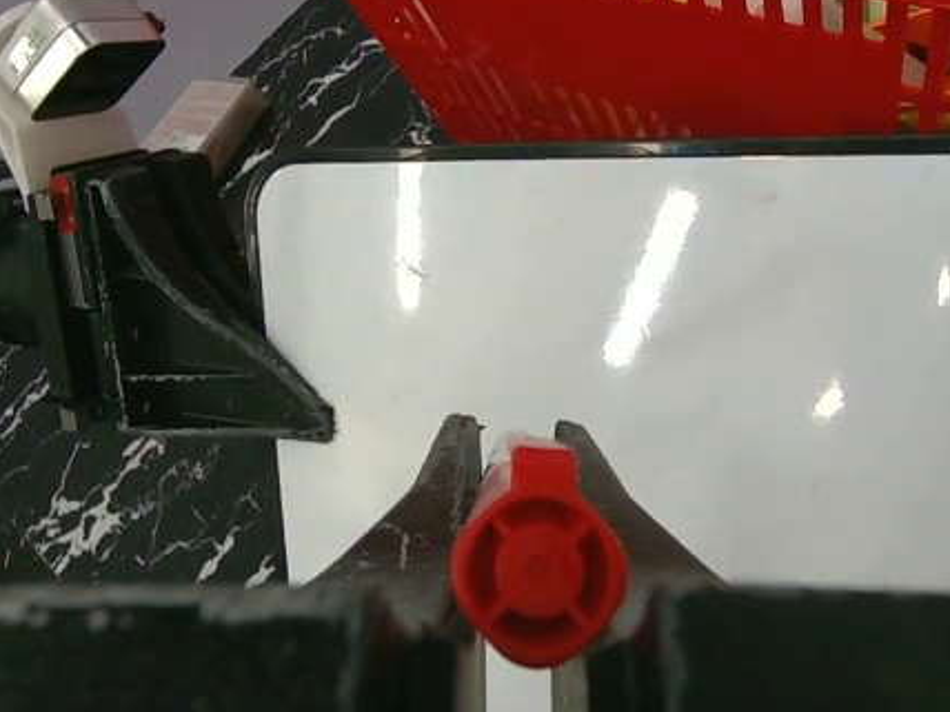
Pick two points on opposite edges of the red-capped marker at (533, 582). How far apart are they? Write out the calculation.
Physical span ~ 1.4 cm
Edges: (499, 651), (580, 488)
Apparent span = sqrt((580 - 499)**2 + (651 - 488)**2) = 182 px
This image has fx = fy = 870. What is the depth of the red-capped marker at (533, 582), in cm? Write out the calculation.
Distance = focal length * physical span / apparent span = 870 * 1.4 / 182 = 6.7 cm
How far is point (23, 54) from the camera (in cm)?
28.4
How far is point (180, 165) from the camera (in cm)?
33.2
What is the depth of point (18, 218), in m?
0.327
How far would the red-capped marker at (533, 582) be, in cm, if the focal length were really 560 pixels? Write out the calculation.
Distance = focal length * physical span / apparent span = 560 * 1.4 / 182 = 4.3 cm
